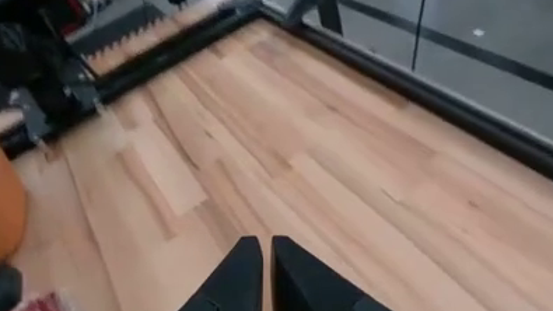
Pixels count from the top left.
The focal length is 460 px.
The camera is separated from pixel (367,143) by 51.4 cm.
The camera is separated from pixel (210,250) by 45.6 cm.
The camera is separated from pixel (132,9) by 321.3 cm.
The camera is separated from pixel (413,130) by 51.1 cm.
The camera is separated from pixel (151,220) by 50.5 cm.
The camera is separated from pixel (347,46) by 63.6 cm.
